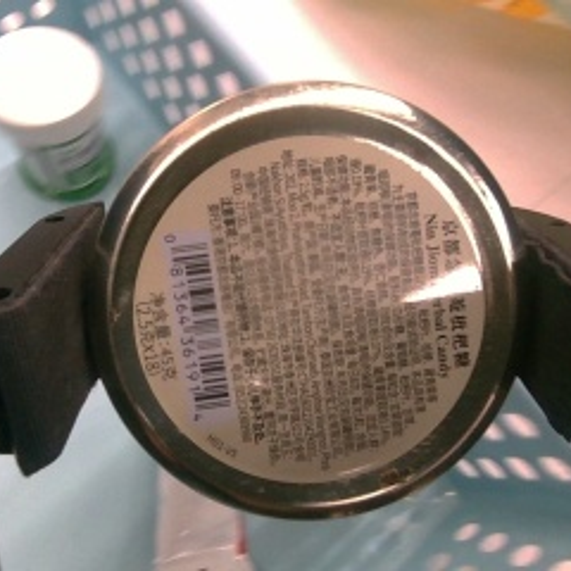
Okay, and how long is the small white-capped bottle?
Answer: About 63 millimetres
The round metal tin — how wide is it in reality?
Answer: About 70 millimetres
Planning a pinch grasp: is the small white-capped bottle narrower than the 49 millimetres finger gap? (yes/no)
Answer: Yes
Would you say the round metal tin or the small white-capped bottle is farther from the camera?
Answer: The small white-capped bottle
